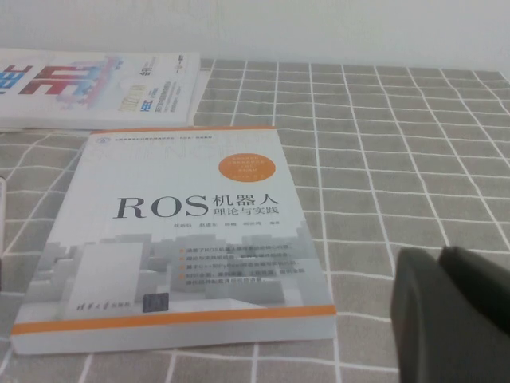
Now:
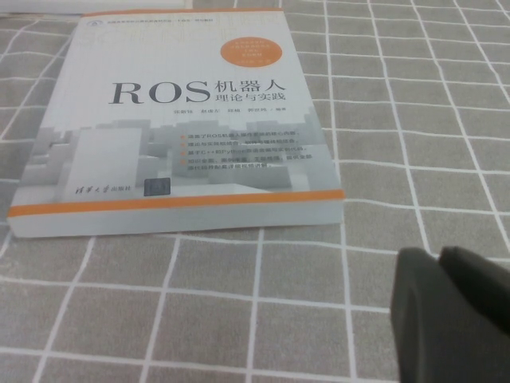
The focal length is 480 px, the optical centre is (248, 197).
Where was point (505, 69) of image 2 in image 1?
[485, 182]
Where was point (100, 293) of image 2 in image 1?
out of view
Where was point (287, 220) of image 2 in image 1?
[281, 335]
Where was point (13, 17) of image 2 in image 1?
[26, 131]
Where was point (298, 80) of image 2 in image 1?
[290, 195]
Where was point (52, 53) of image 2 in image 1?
[62, 167]
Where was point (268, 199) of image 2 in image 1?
[263, 315]
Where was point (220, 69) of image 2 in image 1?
[218, 184]
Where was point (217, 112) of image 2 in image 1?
[214, 226]
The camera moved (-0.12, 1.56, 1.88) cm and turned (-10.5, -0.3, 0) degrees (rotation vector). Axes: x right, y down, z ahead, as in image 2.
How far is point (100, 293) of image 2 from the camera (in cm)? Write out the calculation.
Same point in image 1: out of view, so can't triangulate
Depth by eye ≈ 25.3 cm
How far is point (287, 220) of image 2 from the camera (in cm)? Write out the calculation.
Same point in image 1: (281, 335)
Lens distortion: small
Corrected for the turn = (281, 335) rotated by (10.5, 0.3, 0) degrees = (282, 244)
Shift in y = 244 - 220 = 24 px
Pixels from centre = 244 - 197 = 47 px
Depth = (focal length * move down - pixels from centre * move ahead) / shift = (480 * 1.56 - 47 * 1.88) / 24 = (748.8 - 88.36) / 24 = 660.44 / 24 = 27.5 cm
